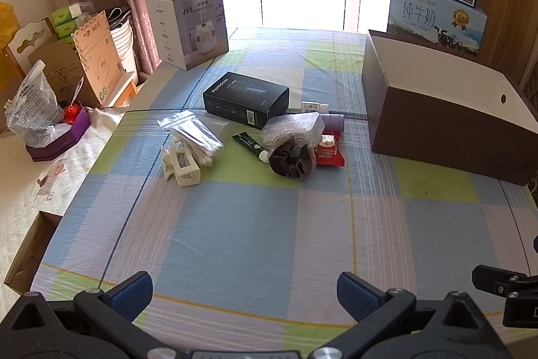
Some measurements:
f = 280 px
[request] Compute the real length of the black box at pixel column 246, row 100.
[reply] about 139 millimetres
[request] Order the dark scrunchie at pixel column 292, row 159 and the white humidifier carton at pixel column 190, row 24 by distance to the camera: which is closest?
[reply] the dark scrunchie
